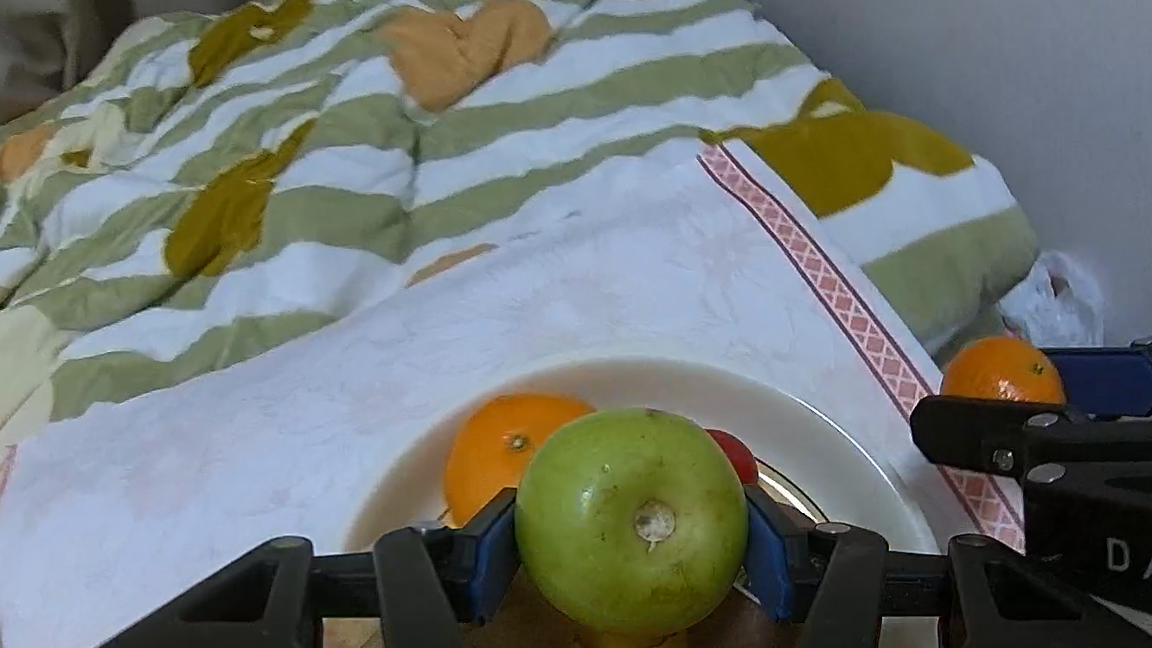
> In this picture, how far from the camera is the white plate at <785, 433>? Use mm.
227 mm.
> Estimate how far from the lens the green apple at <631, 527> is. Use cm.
12 cm.
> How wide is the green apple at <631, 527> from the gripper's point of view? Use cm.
5 cm.
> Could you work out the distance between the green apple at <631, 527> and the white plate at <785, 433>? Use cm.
12 cm.
